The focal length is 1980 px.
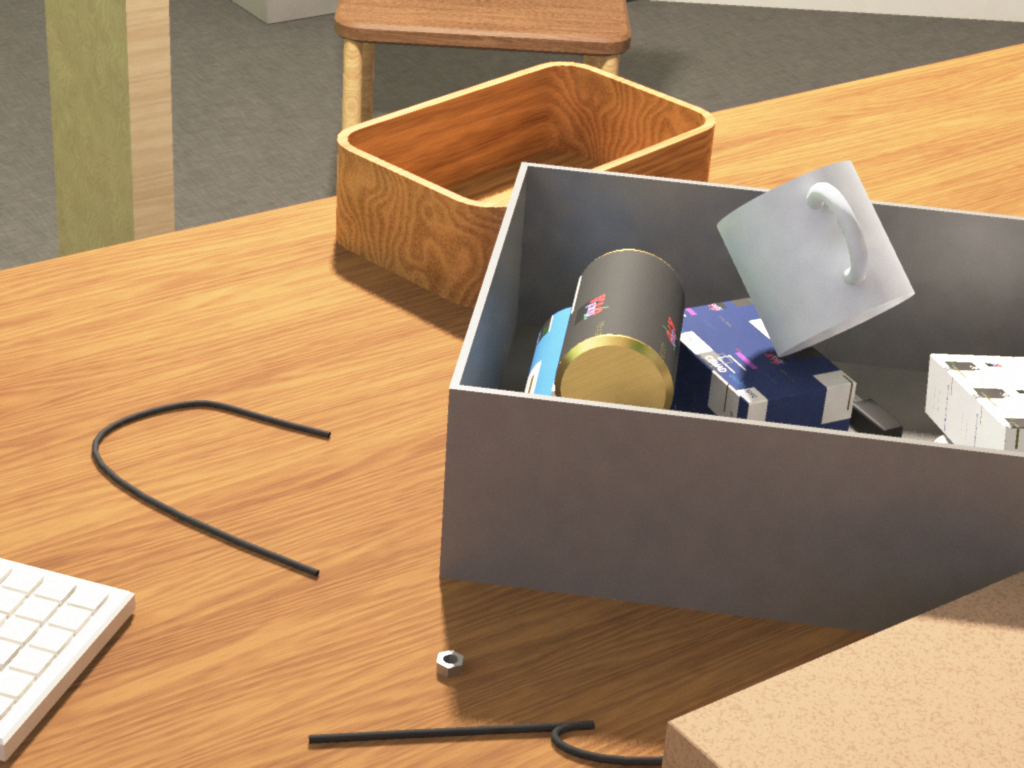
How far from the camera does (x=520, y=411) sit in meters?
1.024

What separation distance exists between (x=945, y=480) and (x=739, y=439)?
0.107 meters

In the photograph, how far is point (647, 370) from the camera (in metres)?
1.076

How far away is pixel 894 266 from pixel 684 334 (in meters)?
0.137

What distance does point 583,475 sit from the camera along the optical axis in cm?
103.8

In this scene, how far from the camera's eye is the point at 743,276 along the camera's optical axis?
45.40 inches

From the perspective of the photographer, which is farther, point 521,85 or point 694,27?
point 694,27

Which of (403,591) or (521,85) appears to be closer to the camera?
(403,591)

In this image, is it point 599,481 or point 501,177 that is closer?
point 599,481

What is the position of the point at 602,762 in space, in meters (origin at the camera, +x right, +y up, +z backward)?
(0.044, -0.183, -0.956)

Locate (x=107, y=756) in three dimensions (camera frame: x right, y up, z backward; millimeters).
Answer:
(-193, -177, -940)

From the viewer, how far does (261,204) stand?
11.165ft

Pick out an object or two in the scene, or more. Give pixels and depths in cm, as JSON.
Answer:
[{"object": "bin", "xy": [488, 159], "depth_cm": 154.5}]

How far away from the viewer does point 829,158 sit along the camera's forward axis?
1.628 metres

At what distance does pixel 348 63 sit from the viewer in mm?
2914

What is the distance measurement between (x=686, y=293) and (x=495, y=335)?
6.74 inches

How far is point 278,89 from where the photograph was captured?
386.4cm

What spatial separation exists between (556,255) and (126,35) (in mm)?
1075
